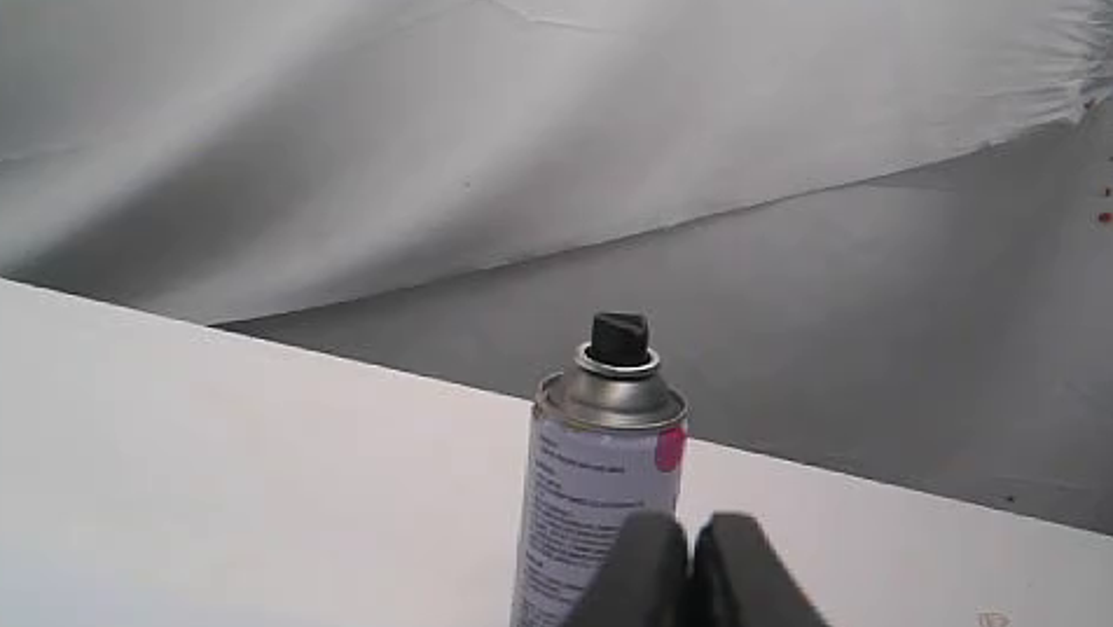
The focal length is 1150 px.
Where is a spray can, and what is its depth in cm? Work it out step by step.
Position in the image: (590, 501)
Endpoints: (524, 492), (673, 507)
Span in the image = √((673 - 524)² + (507 - 492)²) = 150 px
Physical span ≈ 5.7 cm
Depth = focal length × physical span / span in the image = 1150 × 5.7 / 150 = 43.7 cm
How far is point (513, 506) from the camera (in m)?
0.625
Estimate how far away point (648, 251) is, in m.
1.007
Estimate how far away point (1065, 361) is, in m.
0.990
